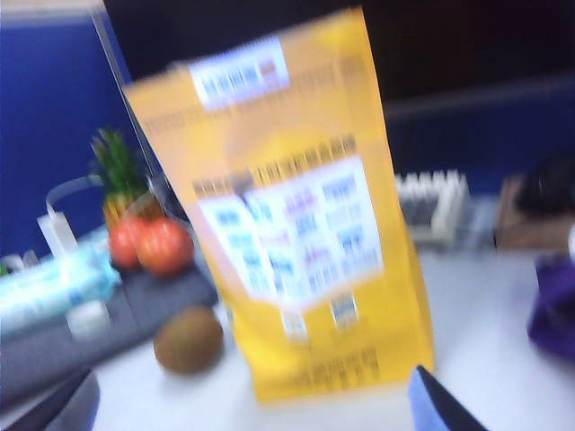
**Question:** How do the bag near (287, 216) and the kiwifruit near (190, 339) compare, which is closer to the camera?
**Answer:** bag

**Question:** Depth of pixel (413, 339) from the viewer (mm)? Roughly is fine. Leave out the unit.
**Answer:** 329

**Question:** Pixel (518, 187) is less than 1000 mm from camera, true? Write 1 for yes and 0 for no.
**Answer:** 1

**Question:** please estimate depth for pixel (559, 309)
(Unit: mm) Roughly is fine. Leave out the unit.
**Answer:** 333

